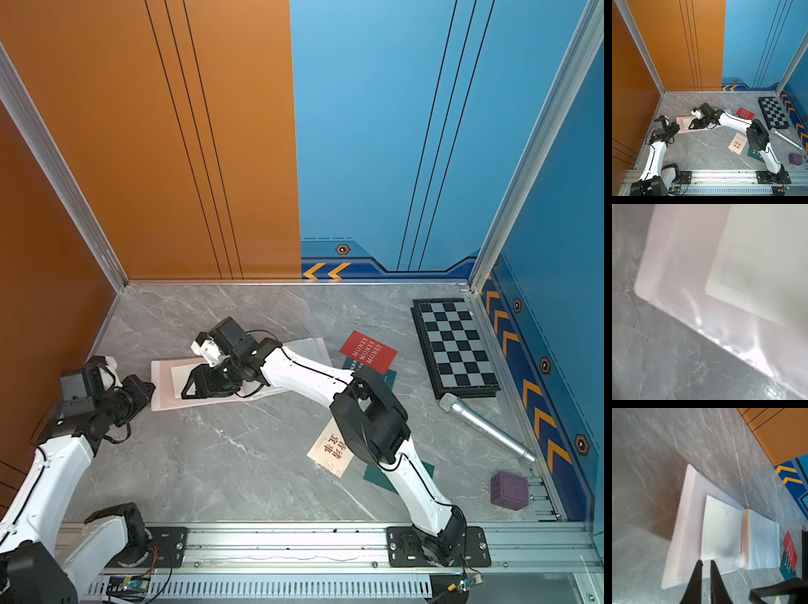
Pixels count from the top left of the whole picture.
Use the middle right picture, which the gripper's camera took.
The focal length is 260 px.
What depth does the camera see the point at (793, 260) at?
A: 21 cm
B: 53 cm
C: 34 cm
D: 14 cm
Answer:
D
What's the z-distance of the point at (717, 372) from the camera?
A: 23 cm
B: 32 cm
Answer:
A
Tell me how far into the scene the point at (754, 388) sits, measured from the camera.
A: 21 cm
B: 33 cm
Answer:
A
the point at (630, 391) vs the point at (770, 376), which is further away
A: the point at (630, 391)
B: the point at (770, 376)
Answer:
A
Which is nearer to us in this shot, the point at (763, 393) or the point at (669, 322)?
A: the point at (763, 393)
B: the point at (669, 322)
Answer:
A
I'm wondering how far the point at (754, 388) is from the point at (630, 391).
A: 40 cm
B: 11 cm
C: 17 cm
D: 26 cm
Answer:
C
